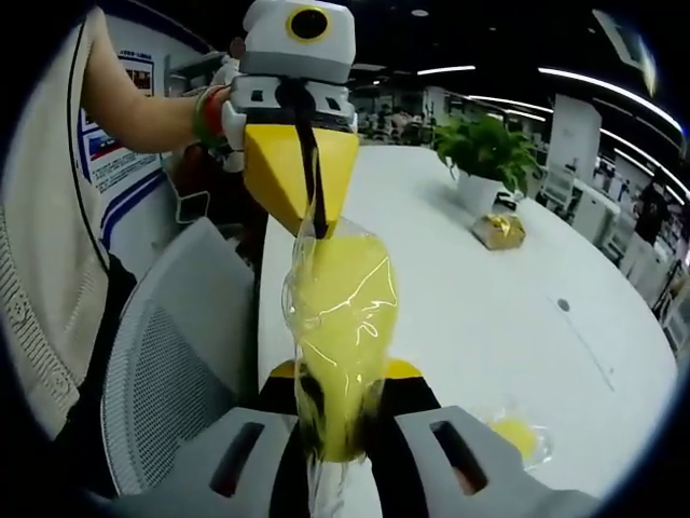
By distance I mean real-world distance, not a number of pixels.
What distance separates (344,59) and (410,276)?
1.246 ft

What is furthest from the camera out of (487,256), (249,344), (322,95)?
(487,256)

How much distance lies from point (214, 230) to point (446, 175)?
1073 millimetres

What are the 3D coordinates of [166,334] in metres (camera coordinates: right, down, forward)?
(-0.206, 0.090, 0.190)

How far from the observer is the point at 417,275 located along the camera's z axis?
0.429 m

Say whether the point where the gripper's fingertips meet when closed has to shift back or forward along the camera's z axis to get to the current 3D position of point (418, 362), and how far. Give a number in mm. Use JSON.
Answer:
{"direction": "forward", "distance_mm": 154}

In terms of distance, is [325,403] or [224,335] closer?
[325,403]

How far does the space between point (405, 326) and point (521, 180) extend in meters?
0.616

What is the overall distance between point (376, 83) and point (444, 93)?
1.700 m

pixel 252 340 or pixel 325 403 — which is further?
pixel 252 340

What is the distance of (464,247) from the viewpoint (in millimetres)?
506

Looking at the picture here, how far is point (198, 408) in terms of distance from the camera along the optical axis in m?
0.169

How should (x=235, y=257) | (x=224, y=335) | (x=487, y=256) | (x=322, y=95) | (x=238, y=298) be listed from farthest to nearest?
(x=487, y=256) → (x=235, y=257) → (x=238, y=298) → (x=224, y=335) → (x=322, y=95)

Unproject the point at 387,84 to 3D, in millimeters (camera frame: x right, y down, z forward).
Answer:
(1013, -4188, 4372)

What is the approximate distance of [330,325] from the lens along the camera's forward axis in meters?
0.068

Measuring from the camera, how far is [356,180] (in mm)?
907

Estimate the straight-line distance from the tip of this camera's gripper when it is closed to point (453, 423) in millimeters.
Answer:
82

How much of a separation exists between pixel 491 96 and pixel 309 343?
246.13 inches

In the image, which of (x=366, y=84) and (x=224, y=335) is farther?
(x=366, y=84)

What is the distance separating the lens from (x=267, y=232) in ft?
1.870

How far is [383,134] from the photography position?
4728 millimetres

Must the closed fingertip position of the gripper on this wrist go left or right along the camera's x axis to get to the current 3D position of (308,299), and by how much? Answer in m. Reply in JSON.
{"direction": "left", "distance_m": 0.023}

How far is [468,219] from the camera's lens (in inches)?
24.62

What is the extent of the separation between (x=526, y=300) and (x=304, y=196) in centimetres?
48.6

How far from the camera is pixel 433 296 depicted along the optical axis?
38.3cm

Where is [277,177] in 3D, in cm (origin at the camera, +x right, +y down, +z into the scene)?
(-2.2, -2.5, 6.8)

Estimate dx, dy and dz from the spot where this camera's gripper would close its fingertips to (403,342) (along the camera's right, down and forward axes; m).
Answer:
(0.073, 0.072, 0.183)
